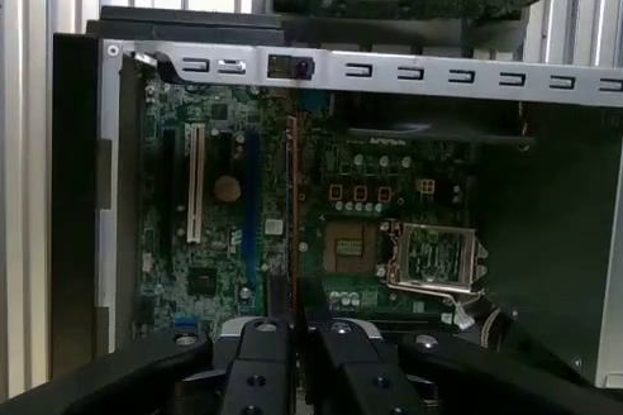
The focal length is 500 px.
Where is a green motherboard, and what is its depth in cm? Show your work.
Position in the image: (262, 187)
Edges: (141, 206), (471, 219)
Apparent size = √((471 - 141)² + (219 - 206)²) = 330 px
Physical size ≈ 25.0 cm
Depth = focal length · physical size / apparent size = 500 · 25.0 / 330 = 37.9 cm
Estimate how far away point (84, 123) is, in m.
0.214
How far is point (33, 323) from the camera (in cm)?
39.7
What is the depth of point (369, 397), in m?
0.082
